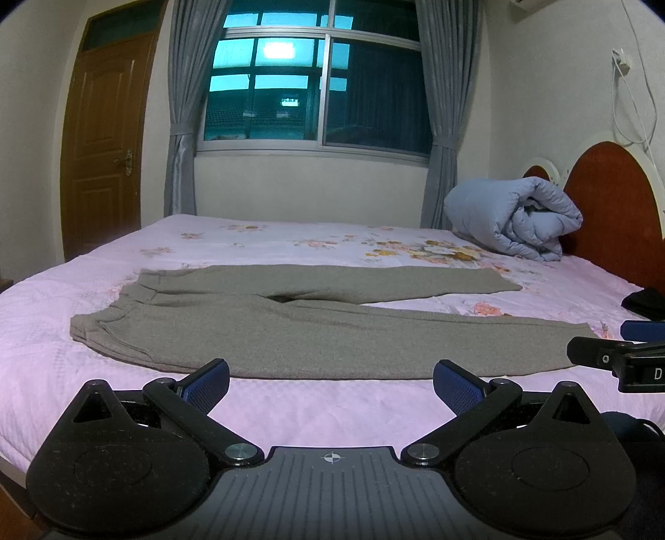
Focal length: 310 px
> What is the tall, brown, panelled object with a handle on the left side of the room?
A wooden door.
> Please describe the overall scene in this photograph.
The photograph shows a bedroom in which a pair of greyish-brown trousers is laid flat on a bed with a pink floral cover. A rolled bluish-grey quilt rests near the wooden headboard, and a curtained window and a brown door stand in the background. Black gripper parts with blue pads are visible in the foreground.
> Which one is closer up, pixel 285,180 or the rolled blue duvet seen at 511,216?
the rolled blue duvet seen at 511,216
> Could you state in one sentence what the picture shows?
The picture shows a gripper facing a bed in a bedroom, with a pair of trousers spread out on the bedding.
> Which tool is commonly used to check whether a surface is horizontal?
A spirit level.
